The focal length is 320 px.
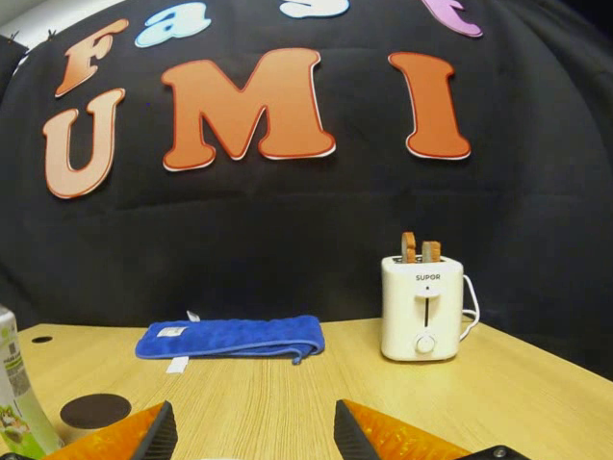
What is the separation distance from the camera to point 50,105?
0.62 metres

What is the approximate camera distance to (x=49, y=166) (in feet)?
2.03

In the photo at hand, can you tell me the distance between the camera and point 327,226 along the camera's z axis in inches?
26.05

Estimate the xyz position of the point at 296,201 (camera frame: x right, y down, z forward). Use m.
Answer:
(-0.019, -0.069, 0.656)

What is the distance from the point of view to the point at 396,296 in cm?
44.1

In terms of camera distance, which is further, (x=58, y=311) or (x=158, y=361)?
(x=58, y=311)

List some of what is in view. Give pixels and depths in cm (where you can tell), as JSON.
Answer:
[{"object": "folded blue towel", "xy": [232, 339], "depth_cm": 50.0}, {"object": "table", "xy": [497, 399]}, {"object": "bottle", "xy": [1, 370], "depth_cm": 10.8}, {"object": "white toaster", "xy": [424, 308], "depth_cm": 41.9}]

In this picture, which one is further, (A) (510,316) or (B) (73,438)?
(A) (510,316)

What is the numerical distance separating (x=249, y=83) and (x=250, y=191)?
292 millimetres

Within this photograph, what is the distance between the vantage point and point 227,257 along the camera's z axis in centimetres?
65.9

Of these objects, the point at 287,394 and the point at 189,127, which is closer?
the point at 287,394

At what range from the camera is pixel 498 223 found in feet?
2.14

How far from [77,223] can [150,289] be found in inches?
11.26

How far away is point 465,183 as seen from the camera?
2.129 ft

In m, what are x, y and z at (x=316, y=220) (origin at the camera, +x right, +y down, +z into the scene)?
(0.021, -0.022, 0.660)

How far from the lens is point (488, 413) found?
0.787 feet

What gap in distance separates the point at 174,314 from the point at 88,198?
407mm

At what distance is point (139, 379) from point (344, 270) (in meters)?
0.48
